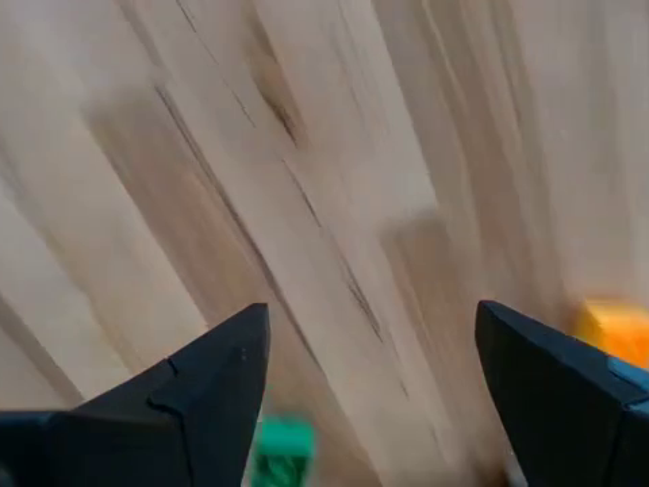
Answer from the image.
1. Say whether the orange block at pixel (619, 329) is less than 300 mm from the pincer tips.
yes
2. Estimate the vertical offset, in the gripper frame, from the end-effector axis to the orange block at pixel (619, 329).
down 65 mm
